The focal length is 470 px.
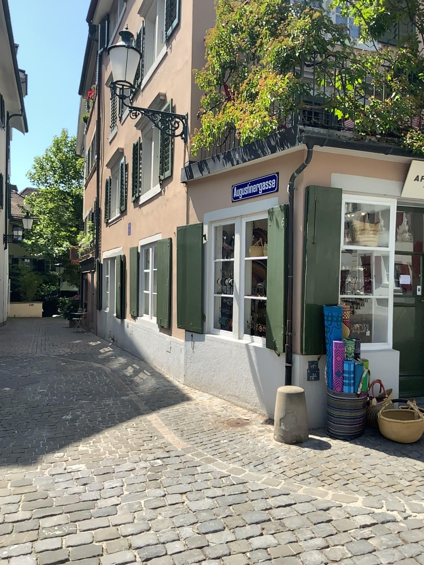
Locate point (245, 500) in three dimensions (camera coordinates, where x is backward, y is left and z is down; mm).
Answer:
(-3268, -223, 1524)

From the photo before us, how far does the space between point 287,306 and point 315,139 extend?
1.73m

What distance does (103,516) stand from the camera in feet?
10.2

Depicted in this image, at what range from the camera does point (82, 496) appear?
337 cm

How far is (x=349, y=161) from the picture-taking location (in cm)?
484

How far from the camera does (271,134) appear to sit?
5.00m

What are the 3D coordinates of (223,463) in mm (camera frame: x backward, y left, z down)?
(-3883, -83, 1503)

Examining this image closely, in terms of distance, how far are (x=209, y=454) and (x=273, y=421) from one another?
774mm

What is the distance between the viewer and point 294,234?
4.81 meters

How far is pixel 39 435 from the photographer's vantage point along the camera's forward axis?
466 centimetres

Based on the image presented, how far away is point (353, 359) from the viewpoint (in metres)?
4.51

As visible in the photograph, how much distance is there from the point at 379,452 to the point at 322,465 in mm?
633

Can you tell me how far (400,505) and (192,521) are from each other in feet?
4.64

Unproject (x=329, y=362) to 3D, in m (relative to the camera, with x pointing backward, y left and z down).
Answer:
(-4.75, -1.17, 0.82)

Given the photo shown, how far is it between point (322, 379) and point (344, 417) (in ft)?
1.52

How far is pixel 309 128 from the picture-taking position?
4.78m

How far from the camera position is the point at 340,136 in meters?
4.76
